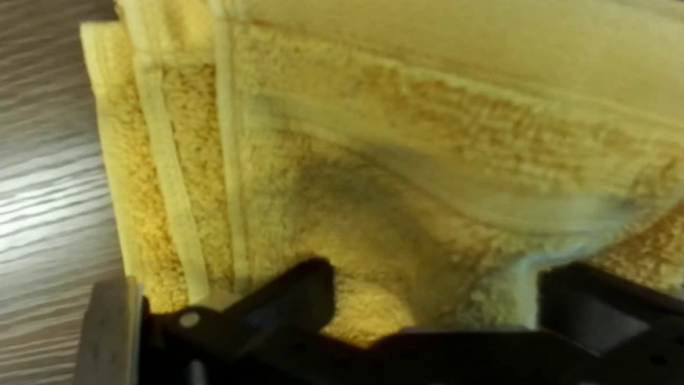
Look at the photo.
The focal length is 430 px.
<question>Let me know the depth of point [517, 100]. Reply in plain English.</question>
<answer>Roughly 11.0 centimetres from the viewpoint.</answer>
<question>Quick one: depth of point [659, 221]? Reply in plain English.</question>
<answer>I'd say 12.0 centimetres.</answer>
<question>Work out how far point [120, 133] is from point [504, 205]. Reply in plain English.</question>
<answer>Roughly 10.7 centimetres.</answer>
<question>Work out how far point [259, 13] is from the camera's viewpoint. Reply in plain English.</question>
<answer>Point [259, 13] sits about 10.9 centimetres away.</answer>
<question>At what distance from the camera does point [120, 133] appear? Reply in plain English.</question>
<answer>Depth: 11.6 centimetres.</answer>
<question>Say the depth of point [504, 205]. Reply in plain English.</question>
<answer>Around 11.8 centimetres.</answer>
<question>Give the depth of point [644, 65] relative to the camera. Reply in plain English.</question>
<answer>I'd say 10.8 centimetres.</answer>
